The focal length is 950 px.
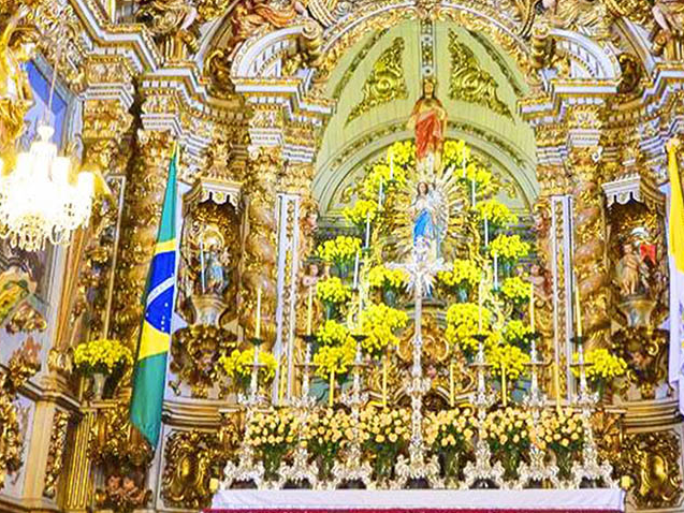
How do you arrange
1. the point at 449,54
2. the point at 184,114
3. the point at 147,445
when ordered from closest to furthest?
the point at 147,445
the point at 184,114
the point at 449,54

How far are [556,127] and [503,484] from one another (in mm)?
5167

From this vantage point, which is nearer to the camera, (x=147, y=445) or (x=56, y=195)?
(x=56, y=195)

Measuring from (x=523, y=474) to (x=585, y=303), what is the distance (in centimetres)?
294

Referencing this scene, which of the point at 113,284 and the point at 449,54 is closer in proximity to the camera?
the point at 113,284

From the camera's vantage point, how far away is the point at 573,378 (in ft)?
33.9

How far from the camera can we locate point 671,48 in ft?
35.8

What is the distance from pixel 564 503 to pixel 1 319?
4.63 m

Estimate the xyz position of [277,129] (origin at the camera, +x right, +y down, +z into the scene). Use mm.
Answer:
(-763, -1527, 11466)

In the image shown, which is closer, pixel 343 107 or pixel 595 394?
pixel 595 394

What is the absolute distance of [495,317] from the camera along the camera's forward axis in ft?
35.3

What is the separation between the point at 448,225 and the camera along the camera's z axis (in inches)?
488

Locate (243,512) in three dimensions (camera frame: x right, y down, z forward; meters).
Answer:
(-0.74, 1.94, 7.41)

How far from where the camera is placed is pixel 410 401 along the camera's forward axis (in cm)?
1013

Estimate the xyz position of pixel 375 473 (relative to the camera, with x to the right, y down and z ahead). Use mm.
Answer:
(306, 1938, 8582)

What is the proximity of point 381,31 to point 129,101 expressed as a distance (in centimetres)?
472

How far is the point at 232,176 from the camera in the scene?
1155 cm

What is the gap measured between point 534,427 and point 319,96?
18.0 feet

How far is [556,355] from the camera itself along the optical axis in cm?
1061

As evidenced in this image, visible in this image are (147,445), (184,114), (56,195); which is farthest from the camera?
(184,114)

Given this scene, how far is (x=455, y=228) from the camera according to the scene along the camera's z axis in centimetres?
1263

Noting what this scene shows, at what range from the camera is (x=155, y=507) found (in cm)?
968

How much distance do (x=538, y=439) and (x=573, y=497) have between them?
859 mm
